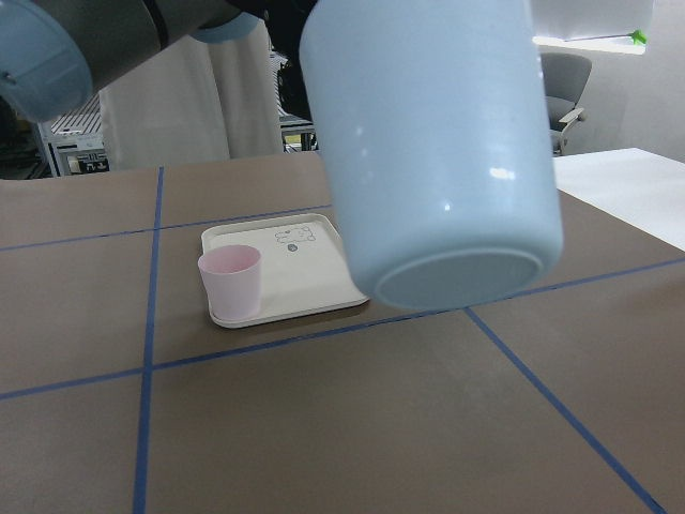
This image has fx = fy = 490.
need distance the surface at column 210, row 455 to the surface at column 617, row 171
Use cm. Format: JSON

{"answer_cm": 138.6}

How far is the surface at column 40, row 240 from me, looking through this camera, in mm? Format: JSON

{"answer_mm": 870}

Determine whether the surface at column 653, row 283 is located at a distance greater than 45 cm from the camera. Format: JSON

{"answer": true}

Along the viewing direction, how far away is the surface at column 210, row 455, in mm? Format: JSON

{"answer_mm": 451}

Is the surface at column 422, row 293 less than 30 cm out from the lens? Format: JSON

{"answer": true}

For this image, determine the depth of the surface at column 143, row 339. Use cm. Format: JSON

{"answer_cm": 60.7}

